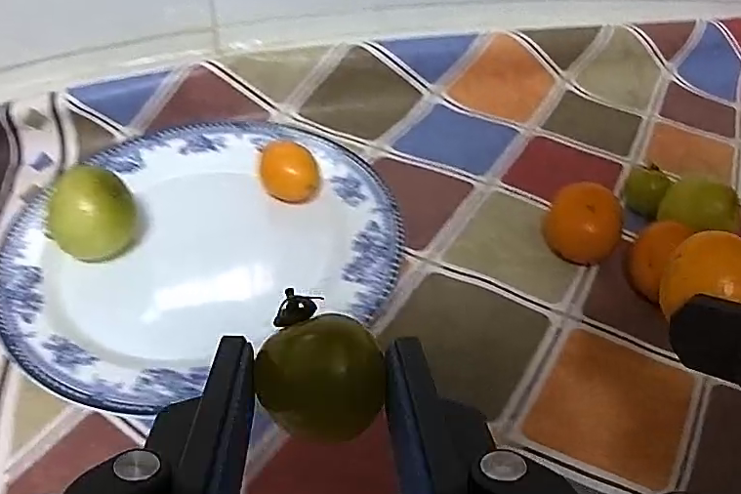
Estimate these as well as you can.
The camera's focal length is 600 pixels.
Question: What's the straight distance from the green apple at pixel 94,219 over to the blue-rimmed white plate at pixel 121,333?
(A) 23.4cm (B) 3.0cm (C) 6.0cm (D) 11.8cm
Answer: (C)

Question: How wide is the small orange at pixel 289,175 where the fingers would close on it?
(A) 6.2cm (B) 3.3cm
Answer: (B)

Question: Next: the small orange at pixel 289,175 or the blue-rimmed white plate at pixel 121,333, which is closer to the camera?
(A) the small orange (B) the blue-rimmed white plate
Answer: (B)

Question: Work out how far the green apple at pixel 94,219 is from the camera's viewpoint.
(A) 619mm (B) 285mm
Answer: (B)

